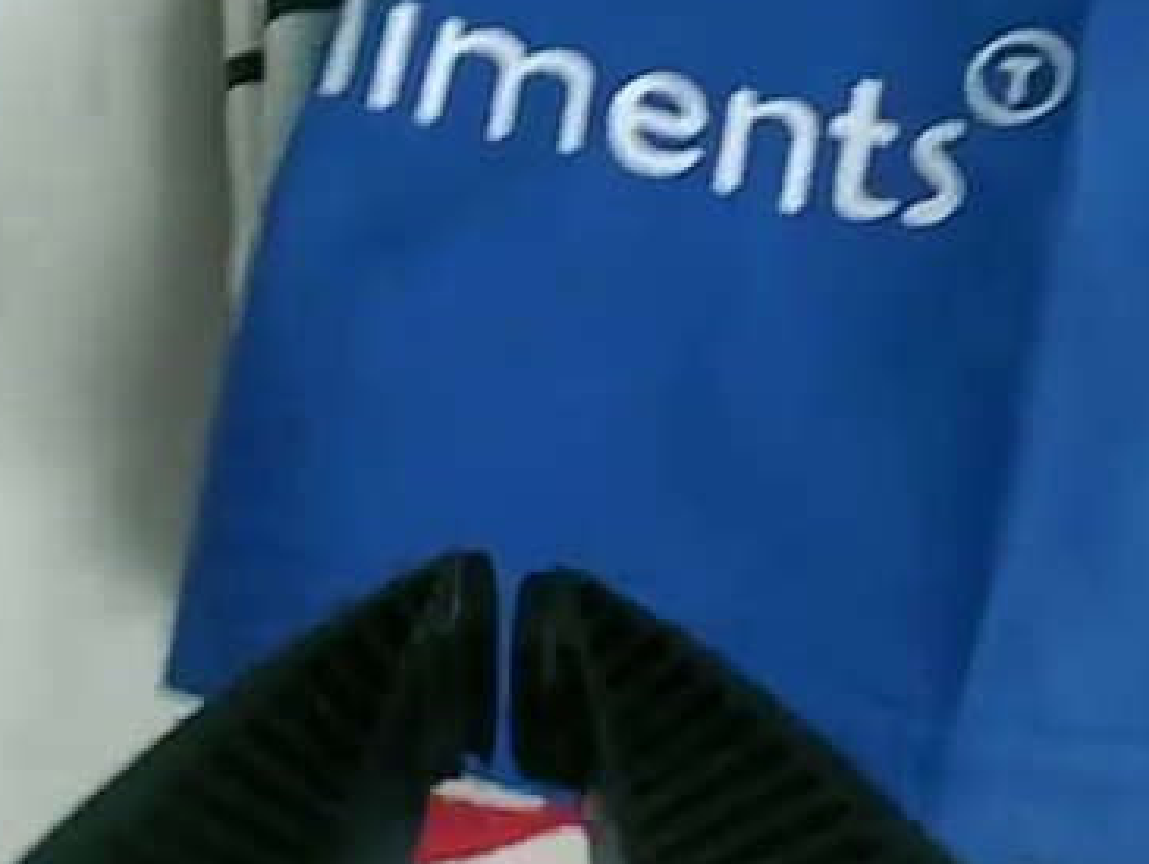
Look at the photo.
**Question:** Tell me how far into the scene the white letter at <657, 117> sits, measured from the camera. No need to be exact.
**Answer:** 193 mm

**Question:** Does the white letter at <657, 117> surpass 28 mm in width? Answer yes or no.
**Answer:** no

